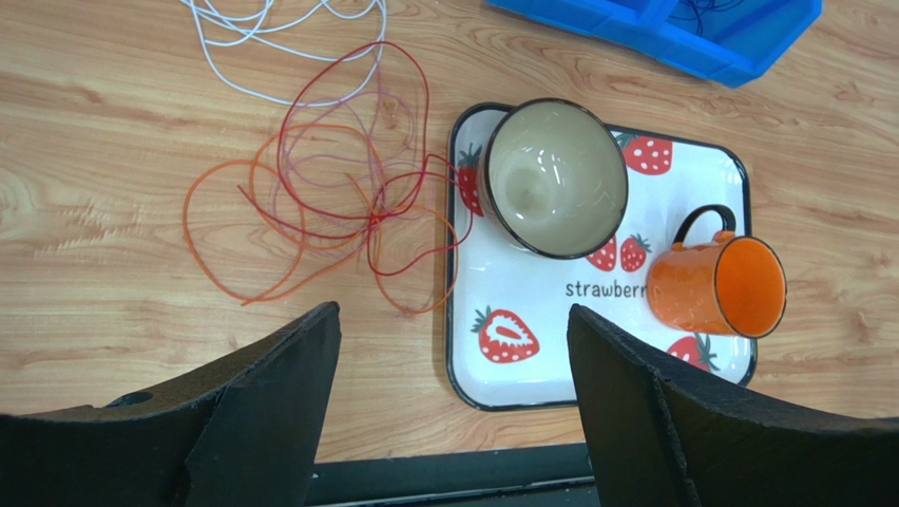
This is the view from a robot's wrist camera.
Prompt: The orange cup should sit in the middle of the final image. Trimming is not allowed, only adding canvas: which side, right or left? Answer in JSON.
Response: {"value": "right"}

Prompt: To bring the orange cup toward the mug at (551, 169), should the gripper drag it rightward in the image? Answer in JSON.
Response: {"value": "no"}

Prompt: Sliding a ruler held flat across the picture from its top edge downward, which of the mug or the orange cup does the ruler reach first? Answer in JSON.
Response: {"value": "the mug"}

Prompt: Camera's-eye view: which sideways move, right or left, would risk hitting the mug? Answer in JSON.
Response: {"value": "right"}

